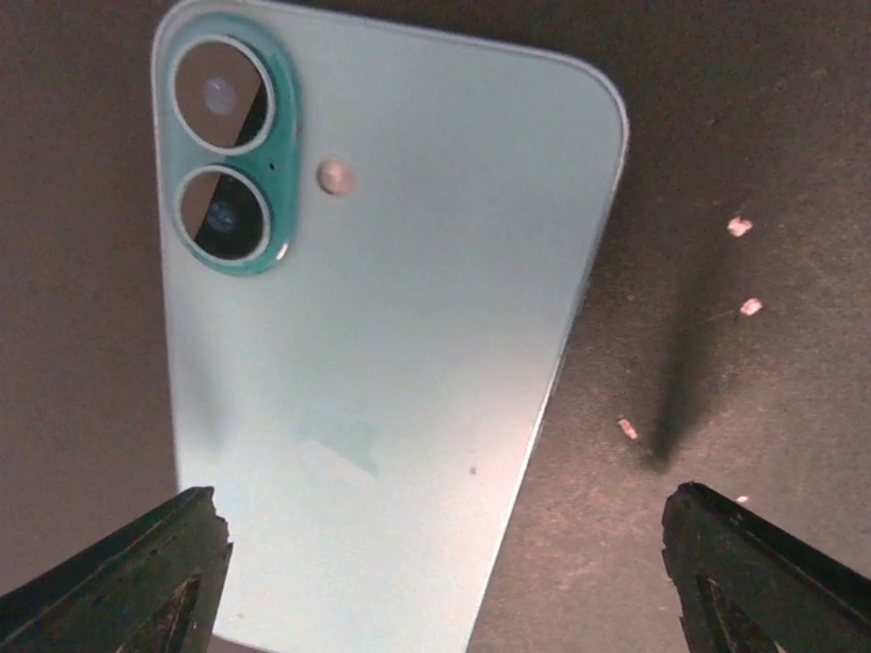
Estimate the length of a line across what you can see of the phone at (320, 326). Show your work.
Real size ≈ 7.9 cm
Endpoints: (168, 326), (569, 326)
Apparent size = 569 − 168 = 401 px
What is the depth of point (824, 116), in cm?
7.4
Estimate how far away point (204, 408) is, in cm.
11.5
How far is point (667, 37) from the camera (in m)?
0.073
